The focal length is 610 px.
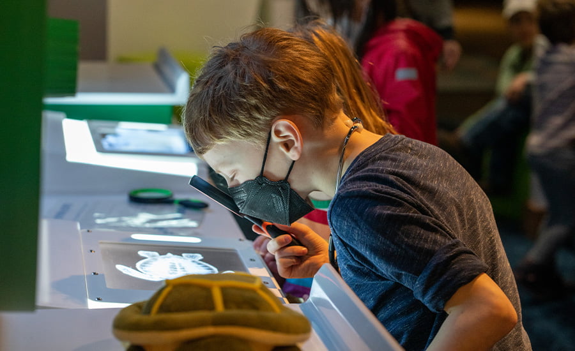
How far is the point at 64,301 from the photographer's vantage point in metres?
0.98

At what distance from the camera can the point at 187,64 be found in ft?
11.3

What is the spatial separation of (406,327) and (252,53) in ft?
1.66

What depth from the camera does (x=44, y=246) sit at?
1.23 m

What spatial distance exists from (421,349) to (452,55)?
1.91 meters

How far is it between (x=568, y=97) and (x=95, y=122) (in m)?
2.26

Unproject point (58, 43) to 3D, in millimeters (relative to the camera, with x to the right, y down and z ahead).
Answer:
(-671, -387, 1797)

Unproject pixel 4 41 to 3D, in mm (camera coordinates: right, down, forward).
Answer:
(-285, -135, 617)

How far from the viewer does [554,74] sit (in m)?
2.99

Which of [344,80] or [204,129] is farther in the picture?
[344,80]

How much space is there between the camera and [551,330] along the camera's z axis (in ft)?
8.48

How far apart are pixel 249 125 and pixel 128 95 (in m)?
1.30

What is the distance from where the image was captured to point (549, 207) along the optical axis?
121 inches

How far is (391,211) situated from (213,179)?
0.59 m

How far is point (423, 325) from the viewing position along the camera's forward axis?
0.91 meters

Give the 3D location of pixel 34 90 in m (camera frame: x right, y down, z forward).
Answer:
(-0.26, -0.09, 0.64)

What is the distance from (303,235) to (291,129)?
32 cm

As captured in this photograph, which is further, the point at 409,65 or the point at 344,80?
the point at 409,65

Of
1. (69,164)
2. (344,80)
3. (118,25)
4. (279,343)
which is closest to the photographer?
(279,343)

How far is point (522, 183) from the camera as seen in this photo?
3.88 m

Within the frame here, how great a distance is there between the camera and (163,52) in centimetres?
275

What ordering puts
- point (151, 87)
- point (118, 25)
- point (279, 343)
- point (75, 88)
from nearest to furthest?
point (279, 343) → point (75, 88) → point (151, 87) → point (118, 25)

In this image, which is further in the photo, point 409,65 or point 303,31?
point 409,65
